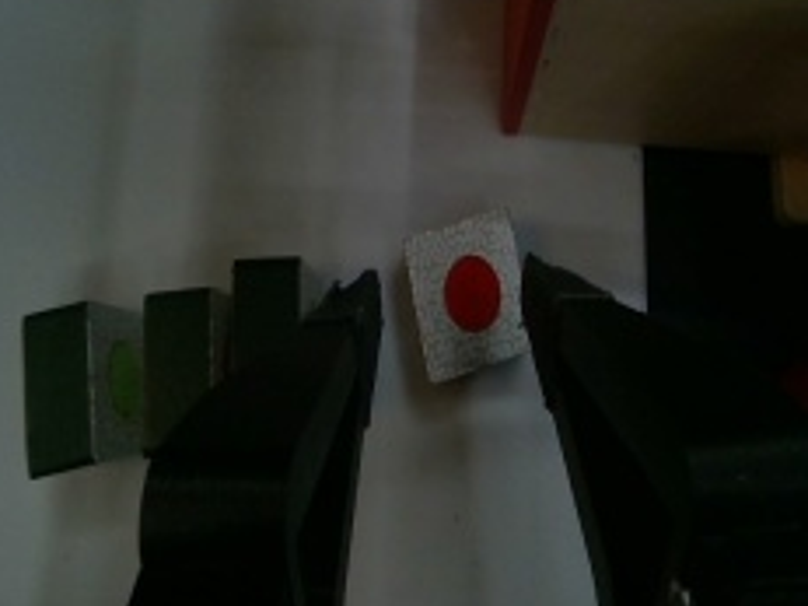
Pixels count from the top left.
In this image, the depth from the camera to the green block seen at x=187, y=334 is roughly 6.5 inches.
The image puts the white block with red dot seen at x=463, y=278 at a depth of 7.3 inches.
